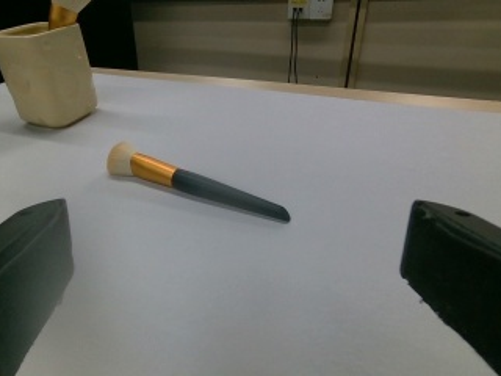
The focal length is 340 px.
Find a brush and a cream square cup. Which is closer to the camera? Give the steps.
Brush: pixel (130, 163), depth ≈ 30.1 cm
Cream square cup: pixel (39, 54), depth ≈ 36.3 cm
Comparison: 30.1 < 36.3
Answer: brush
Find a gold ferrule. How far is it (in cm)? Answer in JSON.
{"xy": [152, 169], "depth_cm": 29.1}
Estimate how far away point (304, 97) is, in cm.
44.1
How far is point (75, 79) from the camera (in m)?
0.407
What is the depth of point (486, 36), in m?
1.172
